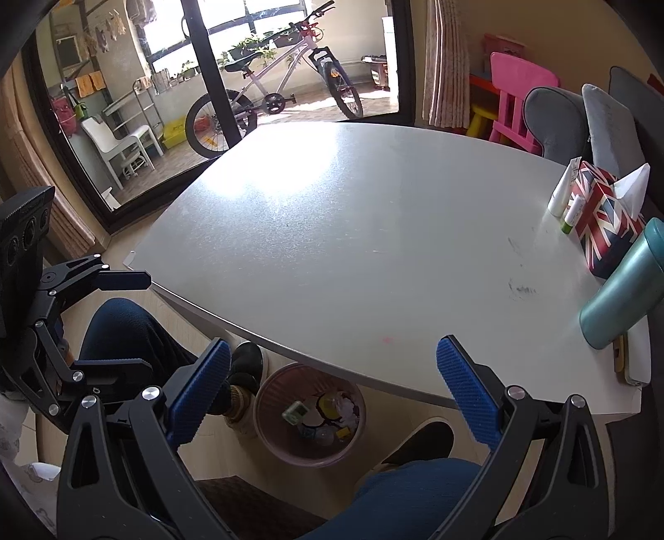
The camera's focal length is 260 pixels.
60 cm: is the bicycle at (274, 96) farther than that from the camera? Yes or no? Yes
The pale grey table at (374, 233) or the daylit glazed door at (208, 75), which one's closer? pale grey table
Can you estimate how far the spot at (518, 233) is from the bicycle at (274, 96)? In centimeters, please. 160
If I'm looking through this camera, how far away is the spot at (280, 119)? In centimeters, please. 188
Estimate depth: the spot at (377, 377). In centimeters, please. 21
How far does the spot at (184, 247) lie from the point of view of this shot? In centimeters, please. 37
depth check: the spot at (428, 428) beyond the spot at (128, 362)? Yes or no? Yes
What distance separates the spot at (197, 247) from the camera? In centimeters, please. 36
